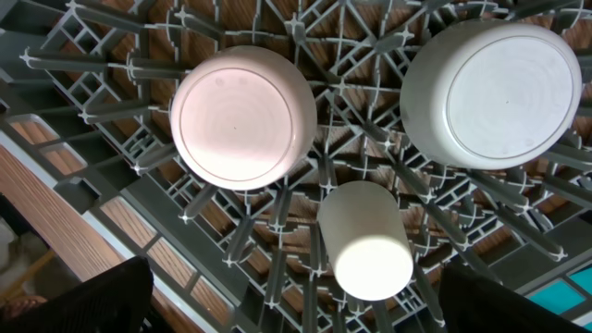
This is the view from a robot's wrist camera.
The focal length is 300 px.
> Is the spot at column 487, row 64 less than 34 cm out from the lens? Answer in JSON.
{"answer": true}
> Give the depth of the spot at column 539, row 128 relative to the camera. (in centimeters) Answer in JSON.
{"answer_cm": 20.5}
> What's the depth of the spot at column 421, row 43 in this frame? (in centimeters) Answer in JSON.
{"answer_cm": 26.5}
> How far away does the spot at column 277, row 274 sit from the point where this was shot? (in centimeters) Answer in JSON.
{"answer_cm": 29.6}
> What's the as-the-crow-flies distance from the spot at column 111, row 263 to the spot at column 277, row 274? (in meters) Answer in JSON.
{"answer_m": 0.223}
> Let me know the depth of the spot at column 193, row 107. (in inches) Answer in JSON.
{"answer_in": 8.2}
